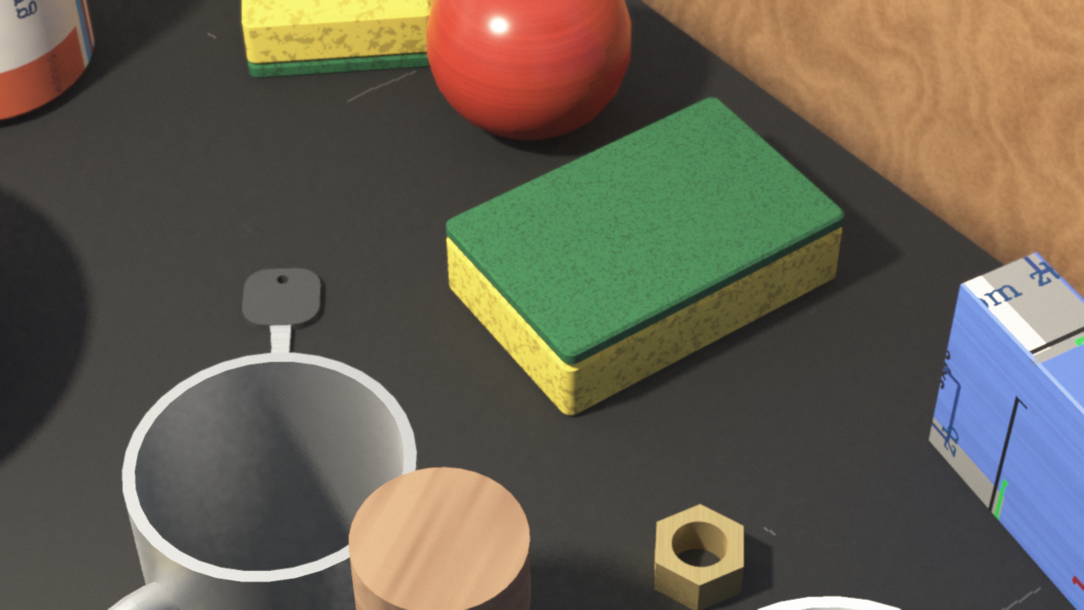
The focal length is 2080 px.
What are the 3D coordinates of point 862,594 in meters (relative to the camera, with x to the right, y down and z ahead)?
(0.095, 0.086, 0.617)

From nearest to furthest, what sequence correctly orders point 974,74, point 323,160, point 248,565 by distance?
point 248,565 < point 323,160 < point 974,74

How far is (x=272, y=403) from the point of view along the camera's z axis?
54.0 cm

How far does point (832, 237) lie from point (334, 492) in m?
0.208

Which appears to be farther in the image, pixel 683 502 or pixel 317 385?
pixel 683 502

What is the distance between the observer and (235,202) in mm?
733

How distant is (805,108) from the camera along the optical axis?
4.002 feet

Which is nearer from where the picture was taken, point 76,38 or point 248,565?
point 248,565

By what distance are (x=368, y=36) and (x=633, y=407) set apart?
19.1 centimetres

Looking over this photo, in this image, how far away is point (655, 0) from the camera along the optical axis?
1290 millimetres

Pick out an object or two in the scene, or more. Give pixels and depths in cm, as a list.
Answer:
- nut (706, 537): 62.3 cm

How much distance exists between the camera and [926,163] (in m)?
1.155

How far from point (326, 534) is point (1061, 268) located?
630 millimetres

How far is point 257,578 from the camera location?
48.3 cm

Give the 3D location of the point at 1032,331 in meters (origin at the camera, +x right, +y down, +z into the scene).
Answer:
(0.139, 0.008, 0.591)

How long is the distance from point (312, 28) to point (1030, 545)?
320mm

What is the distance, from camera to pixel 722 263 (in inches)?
26.27

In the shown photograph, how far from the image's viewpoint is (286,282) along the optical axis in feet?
2.301
